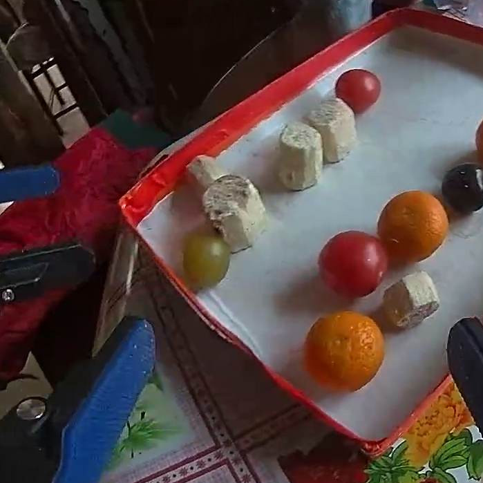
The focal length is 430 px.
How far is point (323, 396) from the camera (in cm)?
17.6
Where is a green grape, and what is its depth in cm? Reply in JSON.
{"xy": [204, 252], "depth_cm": 21.6}
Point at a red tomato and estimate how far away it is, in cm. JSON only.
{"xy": [354, 258], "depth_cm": 19.2}
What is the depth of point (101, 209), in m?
0.596
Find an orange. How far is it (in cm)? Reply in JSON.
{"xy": [412, 226], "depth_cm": 19.5}
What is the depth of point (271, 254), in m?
0.234
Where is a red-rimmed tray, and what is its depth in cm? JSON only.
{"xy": [446, 74], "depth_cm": 31.7}
